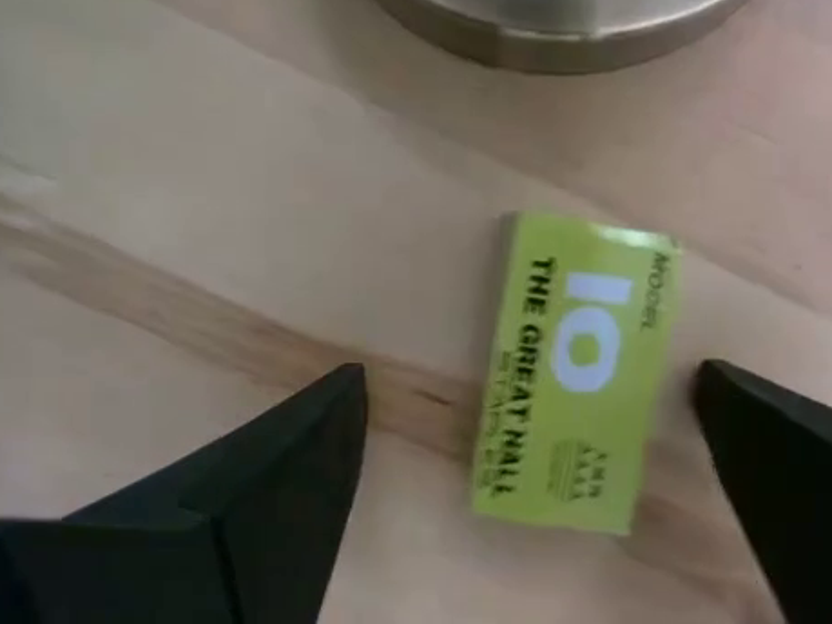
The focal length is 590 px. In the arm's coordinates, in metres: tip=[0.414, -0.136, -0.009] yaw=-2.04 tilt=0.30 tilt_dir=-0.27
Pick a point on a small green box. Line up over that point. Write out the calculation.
Small green box: pixel (579, 380)
Spot straight below the gripper: (550, 396)
Error right in the picture ≈ 0.004 m
Error up in the picture ≈ 0.005 m
Picture right, in the arm's axes = (cos(yaw), sin(yaw)) = (cos(-2.04), sin(-2.04)) = (-0.452, -0.892)
Picture up, in the arm's axes = (-sin(yaw), cos(yaw)) = (0.892, -0.452)
Move = error right · picture right + error up · picture up = 0.004 · (-0.452, -0.892) + 0.005 · (0.892, -0.452) = (0.003, -0.006) m
Target = tip + move = (0.414, -0.136) + (0.003, -0.006) = (0.417, -0.142) m
Length of the move = √(0.003² + (-0.006)²) = 0.007 m
Lined up before moving (within 0.02 m)? 0.007 < 0.02, so yes
